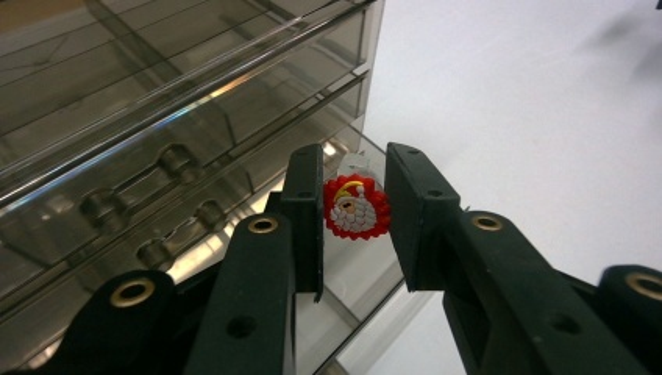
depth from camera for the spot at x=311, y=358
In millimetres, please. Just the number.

161

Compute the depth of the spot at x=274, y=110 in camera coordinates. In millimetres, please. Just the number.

139

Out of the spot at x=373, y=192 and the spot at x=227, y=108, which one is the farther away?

spot at x=227, y=108

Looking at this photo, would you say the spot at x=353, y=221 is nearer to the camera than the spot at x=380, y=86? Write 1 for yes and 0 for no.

1

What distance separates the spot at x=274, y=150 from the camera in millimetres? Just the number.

154

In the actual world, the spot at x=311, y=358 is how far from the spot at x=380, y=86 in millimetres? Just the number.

200

